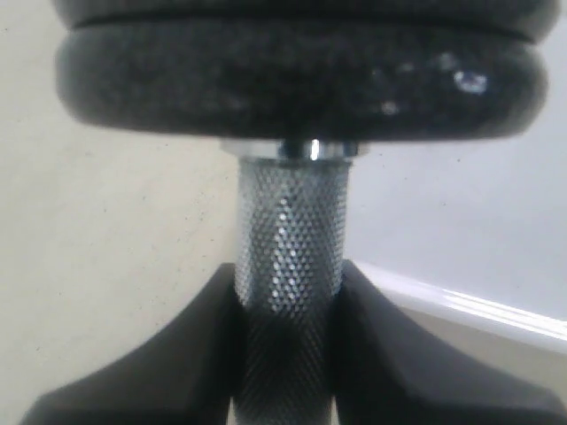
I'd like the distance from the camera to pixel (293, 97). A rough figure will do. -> 6 centimetres
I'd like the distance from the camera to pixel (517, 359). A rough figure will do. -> 21 centimetres
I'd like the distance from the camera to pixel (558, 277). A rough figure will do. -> 22 centimetres
